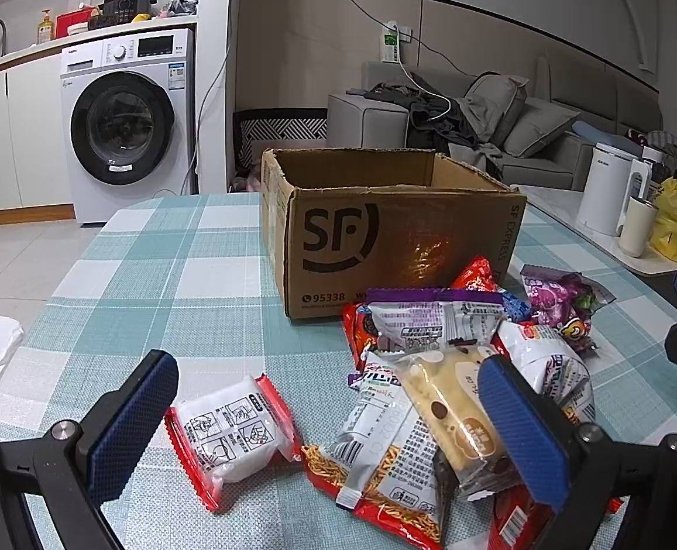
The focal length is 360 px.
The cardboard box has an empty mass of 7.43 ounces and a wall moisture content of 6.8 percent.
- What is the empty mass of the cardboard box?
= 7.43 ounces
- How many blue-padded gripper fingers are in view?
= There are two blue-padded gripper fingers.
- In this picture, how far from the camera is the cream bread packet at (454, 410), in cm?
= 16.8
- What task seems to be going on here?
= The gripper seems to be sorting snack packets, perhaps packing them into the cardboard box or unpacking them.
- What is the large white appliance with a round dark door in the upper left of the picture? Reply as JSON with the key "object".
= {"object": "washing machine"}
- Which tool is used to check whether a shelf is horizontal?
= A spirit level
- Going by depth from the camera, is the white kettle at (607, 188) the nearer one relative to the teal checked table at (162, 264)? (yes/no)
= no
